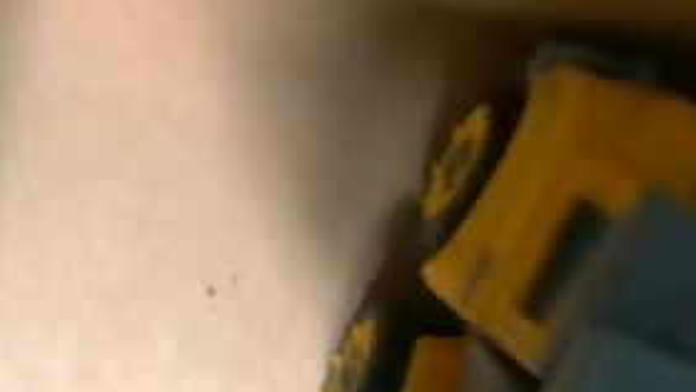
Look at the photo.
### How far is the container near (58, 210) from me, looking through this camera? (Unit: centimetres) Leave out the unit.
15.5

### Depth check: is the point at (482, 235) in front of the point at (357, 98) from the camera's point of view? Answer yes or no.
Yes

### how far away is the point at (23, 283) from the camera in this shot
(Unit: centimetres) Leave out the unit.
15.6

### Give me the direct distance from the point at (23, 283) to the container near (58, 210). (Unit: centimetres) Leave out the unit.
1.6

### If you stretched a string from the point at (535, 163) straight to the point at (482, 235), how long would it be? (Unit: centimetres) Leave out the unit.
1.2

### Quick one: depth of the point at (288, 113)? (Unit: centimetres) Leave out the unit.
15.6

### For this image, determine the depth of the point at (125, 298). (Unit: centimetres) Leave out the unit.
15.8

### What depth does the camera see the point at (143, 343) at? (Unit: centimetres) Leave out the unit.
15.9

